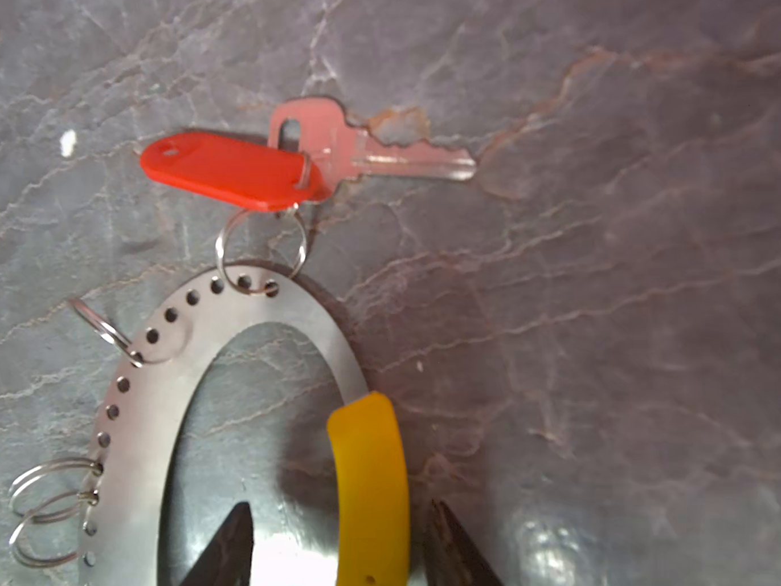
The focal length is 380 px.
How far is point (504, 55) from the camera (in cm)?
9.1
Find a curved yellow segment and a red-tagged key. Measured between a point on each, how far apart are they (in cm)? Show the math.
Curved yellow segment: pixel (365, 438), depth ≈ 9.7 cm
Red-tagged key: pixel (255, 176), depth ≈ 9.3 cm
Offset in the image plane ≈ 6.6 cm
Depth offset = 9.7 - 9.3 = 0.4 cm
Straight-line distance = sqrt(offset in the image plane^2 + depth offset^2) = sqrt(6.6^2 + 0.4^2) = 6.6 cm
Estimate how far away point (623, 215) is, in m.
0.088
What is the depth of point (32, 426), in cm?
12.2
